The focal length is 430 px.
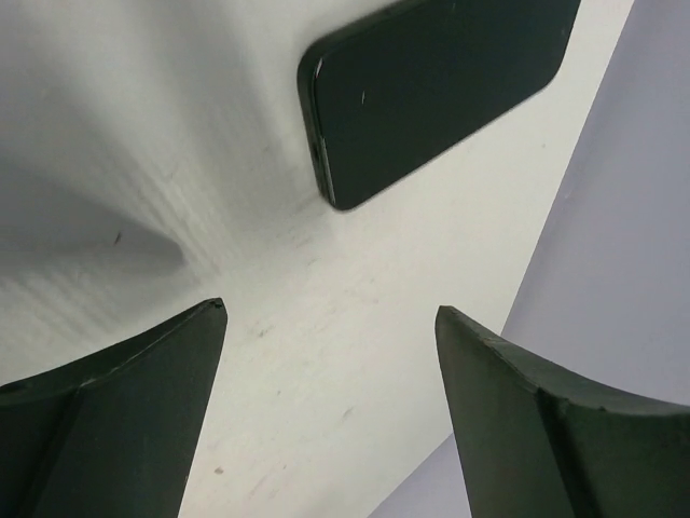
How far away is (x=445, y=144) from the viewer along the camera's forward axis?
19.3cm

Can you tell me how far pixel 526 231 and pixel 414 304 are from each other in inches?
5.83

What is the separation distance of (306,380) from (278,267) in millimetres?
114

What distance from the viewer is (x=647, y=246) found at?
0.361m

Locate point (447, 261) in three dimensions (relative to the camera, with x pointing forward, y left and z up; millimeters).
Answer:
(304, -75, 1)

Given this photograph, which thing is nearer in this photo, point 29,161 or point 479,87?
point 29,161

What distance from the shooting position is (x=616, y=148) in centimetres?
33.3

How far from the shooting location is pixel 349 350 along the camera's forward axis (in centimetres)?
28.6

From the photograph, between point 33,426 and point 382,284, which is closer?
point 33,426

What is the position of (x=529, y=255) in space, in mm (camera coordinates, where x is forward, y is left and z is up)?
(441, -195, 9)

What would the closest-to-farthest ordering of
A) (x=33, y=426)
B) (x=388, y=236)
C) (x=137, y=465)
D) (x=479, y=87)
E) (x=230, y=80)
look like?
1. (x=33, y=426)
2. (x=137, y=465)
3. (x=230, y=80)
4. (x=479, y=87)
5. (x=388, y=236)

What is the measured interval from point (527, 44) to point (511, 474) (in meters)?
0.185

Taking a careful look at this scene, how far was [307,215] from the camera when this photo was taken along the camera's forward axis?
0.176m

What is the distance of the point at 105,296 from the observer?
0.136 m

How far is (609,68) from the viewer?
29.6 cm

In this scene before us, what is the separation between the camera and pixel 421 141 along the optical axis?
7.15 inches

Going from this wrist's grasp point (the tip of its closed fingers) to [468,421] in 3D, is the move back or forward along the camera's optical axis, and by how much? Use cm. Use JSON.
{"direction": "back", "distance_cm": 3.9}

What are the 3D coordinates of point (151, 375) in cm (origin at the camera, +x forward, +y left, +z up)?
(9.6, 4.4, -2.5)

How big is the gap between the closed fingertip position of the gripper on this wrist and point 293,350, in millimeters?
95

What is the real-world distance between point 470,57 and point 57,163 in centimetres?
15.2

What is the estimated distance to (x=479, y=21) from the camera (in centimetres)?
16.3

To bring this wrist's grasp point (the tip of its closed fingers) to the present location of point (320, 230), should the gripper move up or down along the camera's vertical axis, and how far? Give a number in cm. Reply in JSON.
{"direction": "up", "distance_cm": 3.2}

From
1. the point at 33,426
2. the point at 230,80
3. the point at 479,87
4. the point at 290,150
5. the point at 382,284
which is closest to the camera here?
the point at 33,426

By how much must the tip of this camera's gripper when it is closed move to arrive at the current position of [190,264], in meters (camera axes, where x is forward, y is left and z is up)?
(0.001, 0.049, 0.017)

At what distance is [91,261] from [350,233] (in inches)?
4.43

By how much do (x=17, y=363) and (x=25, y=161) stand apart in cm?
6.8
